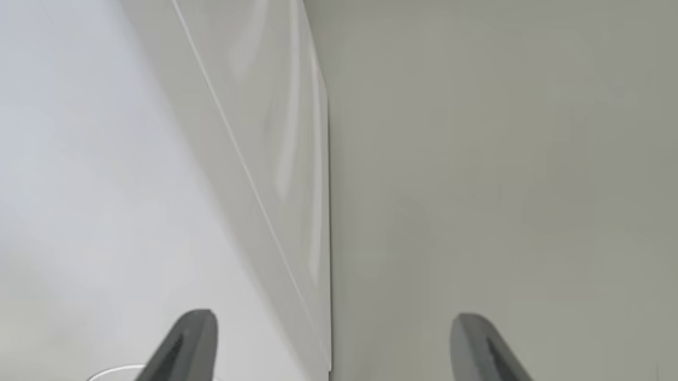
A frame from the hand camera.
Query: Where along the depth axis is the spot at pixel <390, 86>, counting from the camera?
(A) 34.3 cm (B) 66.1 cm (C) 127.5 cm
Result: B
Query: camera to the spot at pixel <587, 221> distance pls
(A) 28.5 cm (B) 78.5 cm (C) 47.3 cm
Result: C
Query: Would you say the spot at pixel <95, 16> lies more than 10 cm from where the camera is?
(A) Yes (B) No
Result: A
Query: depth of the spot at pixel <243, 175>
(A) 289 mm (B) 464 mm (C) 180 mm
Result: A
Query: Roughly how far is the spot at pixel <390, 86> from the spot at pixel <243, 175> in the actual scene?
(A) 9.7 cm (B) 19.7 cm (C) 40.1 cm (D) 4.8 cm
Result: C
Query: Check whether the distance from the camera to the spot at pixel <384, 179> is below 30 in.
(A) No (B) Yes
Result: B
